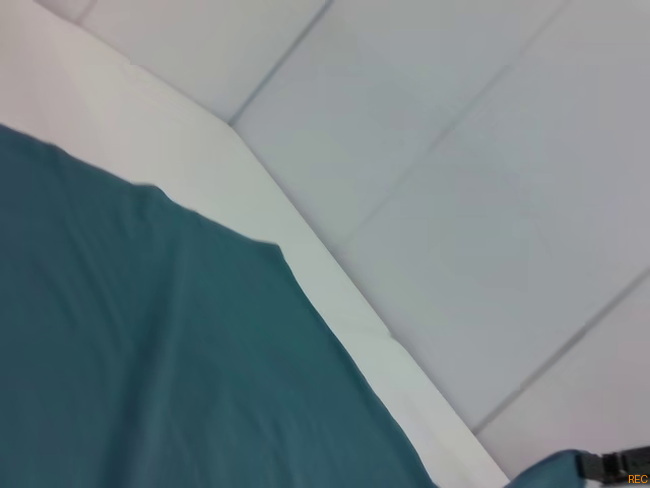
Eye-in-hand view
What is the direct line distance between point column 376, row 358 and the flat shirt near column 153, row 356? 44.3 cm
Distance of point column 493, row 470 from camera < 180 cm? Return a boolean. true
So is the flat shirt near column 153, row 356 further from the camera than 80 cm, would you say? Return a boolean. false
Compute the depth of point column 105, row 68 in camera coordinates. 92.1 cm
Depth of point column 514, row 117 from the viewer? 99.4 cm
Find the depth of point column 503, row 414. 89.7 cm
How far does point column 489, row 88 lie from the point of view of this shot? 102.9 cm
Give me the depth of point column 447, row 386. 94.6 cm
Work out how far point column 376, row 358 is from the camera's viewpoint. 83.1 cm
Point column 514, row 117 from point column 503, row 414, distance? 46.1 cm
